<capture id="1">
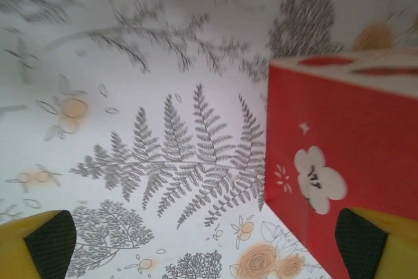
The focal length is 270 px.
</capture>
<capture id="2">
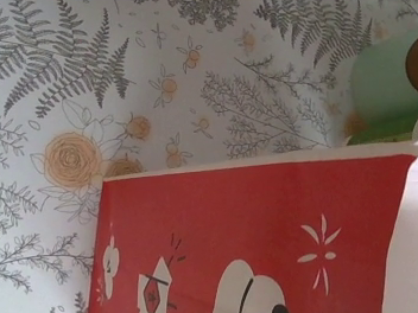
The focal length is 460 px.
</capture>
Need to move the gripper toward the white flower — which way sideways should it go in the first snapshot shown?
right
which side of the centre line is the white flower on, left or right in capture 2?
left
